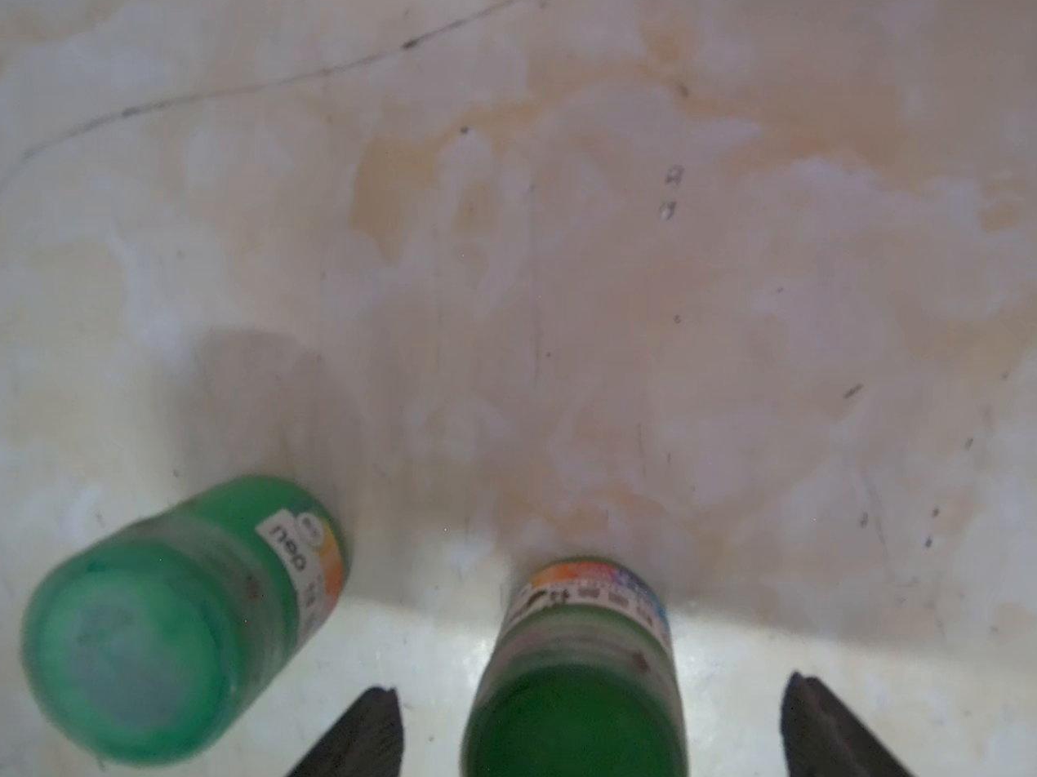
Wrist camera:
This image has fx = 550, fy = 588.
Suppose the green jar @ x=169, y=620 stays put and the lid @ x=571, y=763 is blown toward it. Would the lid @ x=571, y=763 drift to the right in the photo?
No

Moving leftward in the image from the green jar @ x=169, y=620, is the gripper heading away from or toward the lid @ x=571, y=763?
Away from

